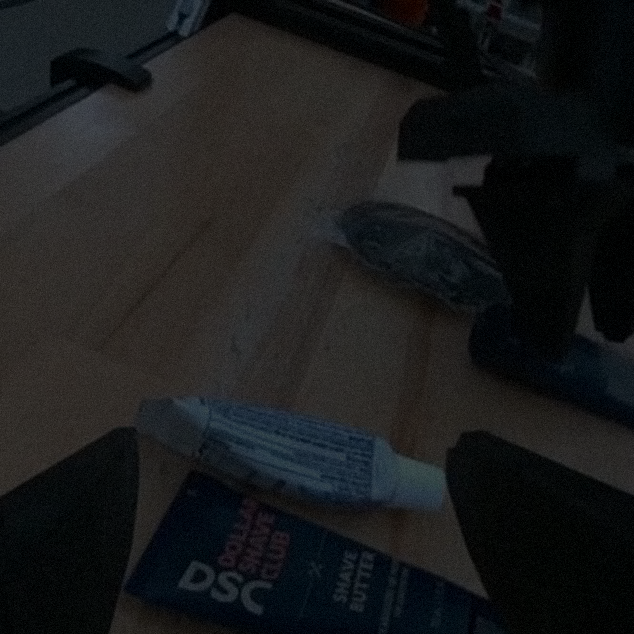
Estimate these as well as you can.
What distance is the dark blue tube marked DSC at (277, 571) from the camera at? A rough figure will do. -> Approx. 6 in
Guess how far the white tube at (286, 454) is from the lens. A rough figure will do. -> Approx. 7 in
